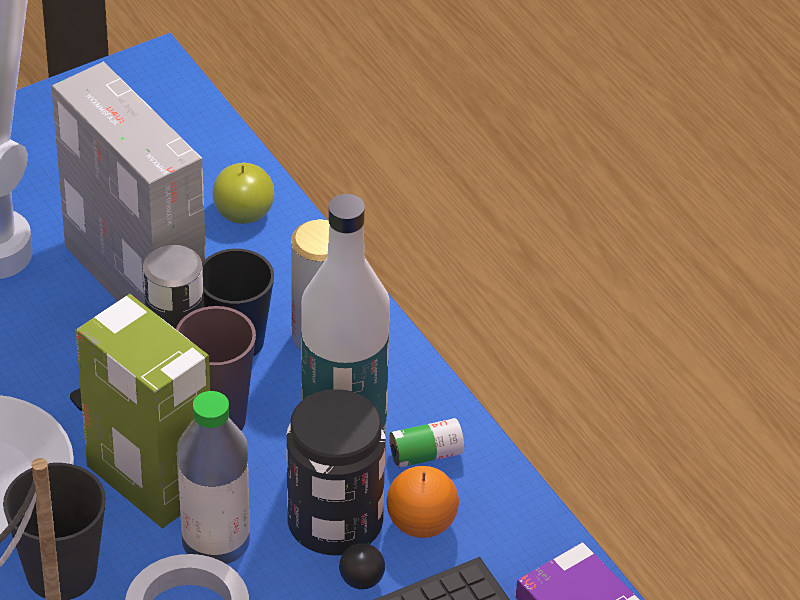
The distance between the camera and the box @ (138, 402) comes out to 2.52 m.
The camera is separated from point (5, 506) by 2.51 m.
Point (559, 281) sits 4.06 m from the camera.
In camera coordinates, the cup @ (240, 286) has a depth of 2.77 m.
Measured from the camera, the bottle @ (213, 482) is 2.51 m away.
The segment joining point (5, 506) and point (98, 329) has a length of 0.17 m.
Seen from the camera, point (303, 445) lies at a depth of 2.52 m.
